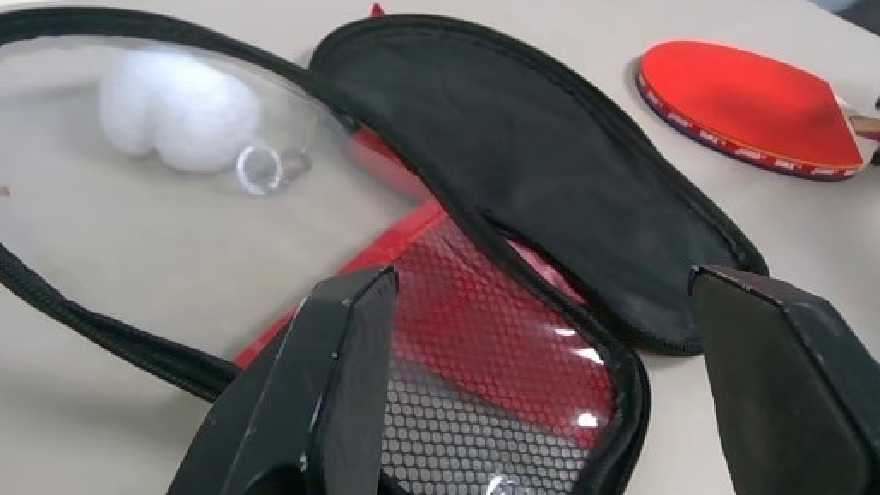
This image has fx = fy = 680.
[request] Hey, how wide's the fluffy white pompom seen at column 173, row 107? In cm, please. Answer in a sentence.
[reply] Width-wise, the fluffy white pompom seen at column 173, row 107 comes in at 4.6 cm.
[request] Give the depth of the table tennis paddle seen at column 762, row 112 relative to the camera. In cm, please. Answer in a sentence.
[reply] The table tennis paddle seen at column 762, row 112 is at a depth of 44.6 cm.
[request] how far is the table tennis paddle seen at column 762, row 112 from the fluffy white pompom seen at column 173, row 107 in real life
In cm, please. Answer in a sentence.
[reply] The segment joining the fluffy white pompom seen at column 173, row 107 and the table tennis paddle seen at column 762, row 112 has a length of 35.2 cm.
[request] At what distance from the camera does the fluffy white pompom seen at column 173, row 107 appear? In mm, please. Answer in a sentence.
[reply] The camera sees the fluffy white pompom seen at column 173, row 107 at a depth of 280 mm.
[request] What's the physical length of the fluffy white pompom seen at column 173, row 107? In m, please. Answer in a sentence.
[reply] The physical length of the fluffy white pompom seen at column 173, row 107 comes to roughly 0.066 m.
